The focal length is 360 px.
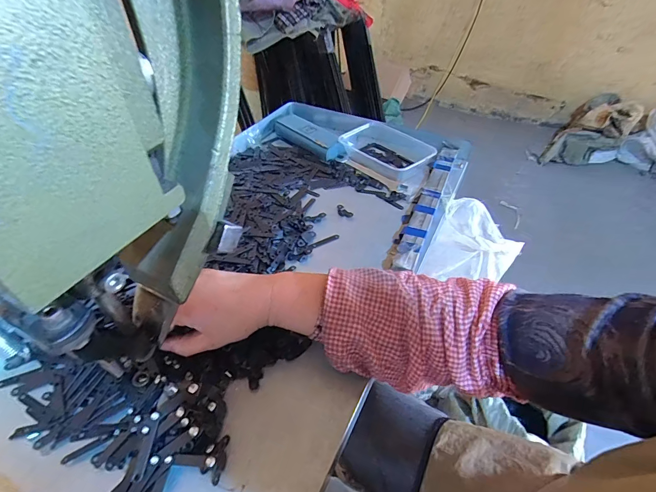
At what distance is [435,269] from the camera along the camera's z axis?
1.243 m

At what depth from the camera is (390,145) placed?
735 millimetres

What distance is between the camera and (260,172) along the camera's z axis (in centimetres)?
63.1

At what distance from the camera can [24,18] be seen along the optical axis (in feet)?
0.388

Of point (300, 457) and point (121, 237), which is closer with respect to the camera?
point (121, 237)

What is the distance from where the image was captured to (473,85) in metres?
2.555

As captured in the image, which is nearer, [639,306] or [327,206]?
[639,306]

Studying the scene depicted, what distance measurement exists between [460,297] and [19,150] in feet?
1.127

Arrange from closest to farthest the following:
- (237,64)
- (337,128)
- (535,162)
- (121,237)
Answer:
(121,237), (237,64), (337,128), (535,162)

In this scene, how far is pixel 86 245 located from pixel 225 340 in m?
0.207

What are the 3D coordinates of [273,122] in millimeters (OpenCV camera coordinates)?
(-111, -255, 731)

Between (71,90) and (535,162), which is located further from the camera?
(535,162)

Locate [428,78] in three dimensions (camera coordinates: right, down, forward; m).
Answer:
(0.711, -1.182, 2.508)

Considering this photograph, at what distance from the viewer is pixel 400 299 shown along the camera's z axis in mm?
349

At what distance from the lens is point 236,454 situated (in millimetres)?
320

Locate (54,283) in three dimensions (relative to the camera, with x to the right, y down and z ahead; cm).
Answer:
(-12.0, 1.7, 15.6)

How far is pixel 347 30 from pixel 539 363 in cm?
163.7

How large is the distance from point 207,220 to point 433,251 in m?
1.045

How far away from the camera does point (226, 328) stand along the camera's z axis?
344 millimetres

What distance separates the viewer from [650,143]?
2135mm

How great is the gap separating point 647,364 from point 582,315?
0.054 meters

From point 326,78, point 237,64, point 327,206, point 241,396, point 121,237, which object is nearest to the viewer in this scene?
point 121,237

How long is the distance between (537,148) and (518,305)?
7.920 feet
